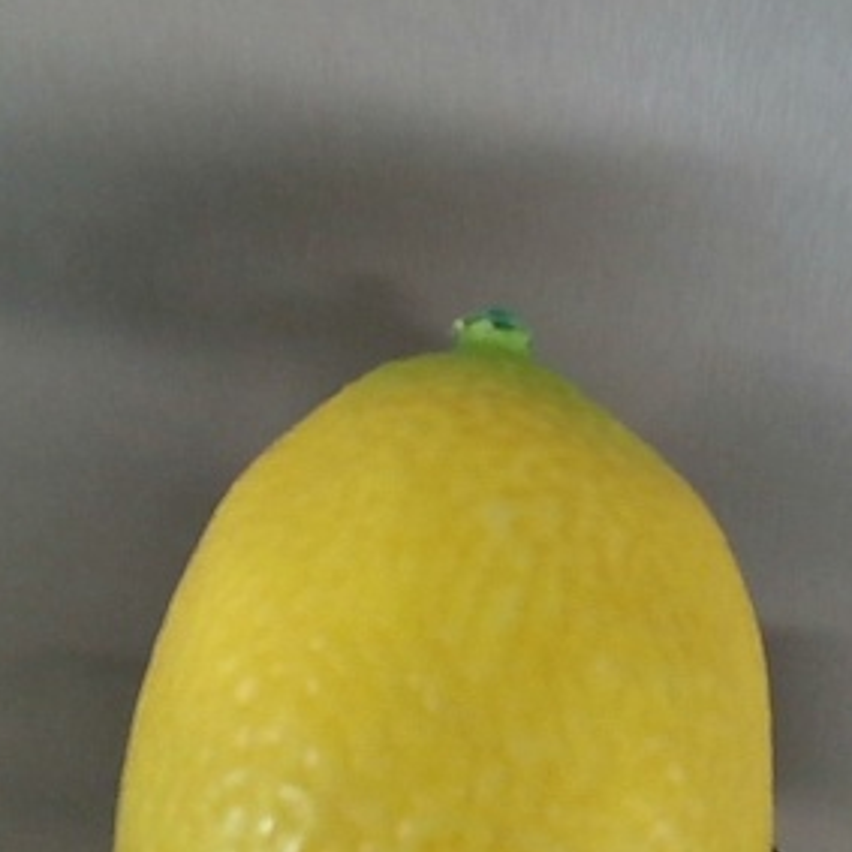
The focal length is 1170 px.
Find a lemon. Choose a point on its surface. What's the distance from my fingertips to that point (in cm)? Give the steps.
Where the fingertips would meet: pixel (478, 802), depth ≈ 16.4 cm
Lemon: pixel (444, 832), depth ≈ 9.1 cm
Forward = object depth - fingertip depth = 9.1 - 16.4 = -7.3 cm
Right of the fingertips ≈ 0.2 cm
Down from the fingertips ≈ -2.4 cm
Distance = √(forward² + right² + down²) = √((-7.3)² + 0.2² + (-2.4)²) = 7.7 cm
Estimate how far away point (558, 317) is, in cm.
15.5
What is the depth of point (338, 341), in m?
0.156
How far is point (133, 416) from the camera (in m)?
0.158
